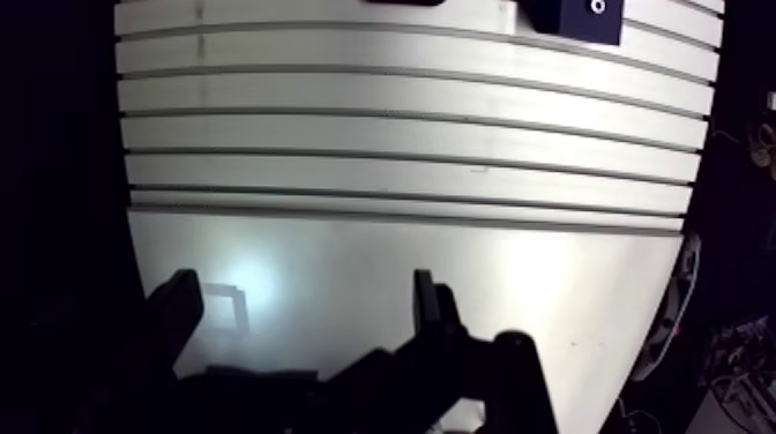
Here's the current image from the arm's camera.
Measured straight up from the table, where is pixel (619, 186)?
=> Its height is 0.0 centimetres.
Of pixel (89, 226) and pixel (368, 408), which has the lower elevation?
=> Pixel (89, 226) is lower.
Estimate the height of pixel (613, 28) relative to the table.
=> Its height is 7.4 centimetres.
